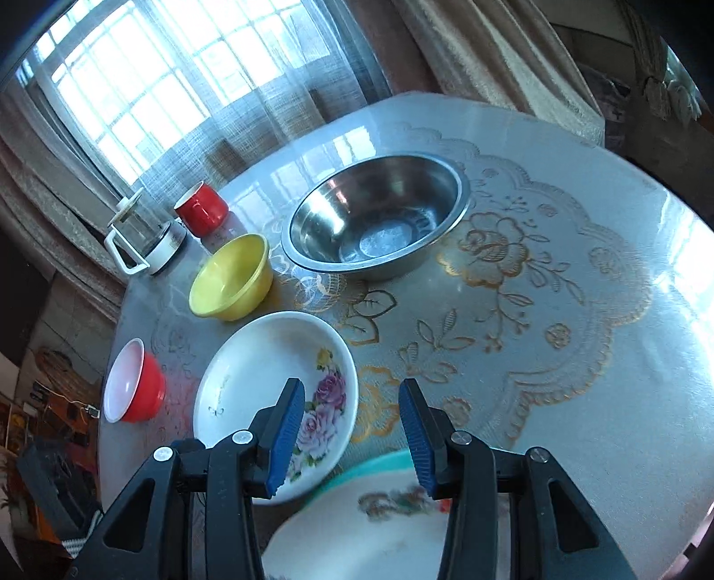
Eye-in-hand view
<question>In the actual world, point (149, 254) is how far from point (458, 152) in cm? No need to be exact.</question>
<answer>59</answer>
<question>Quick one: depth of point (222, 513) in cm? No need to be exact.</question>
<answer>5</answer>
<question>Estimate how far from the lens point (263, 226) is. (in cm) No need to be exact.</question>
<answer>39</answer>
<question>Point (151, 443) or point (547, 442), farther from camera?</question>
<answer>point (151, 443)</answer>
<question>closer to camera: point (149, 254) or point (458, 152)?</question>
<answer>point (458, 152)</answer>
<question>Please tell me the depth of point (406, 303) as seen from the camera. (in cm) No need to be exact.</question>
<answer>22</answer>
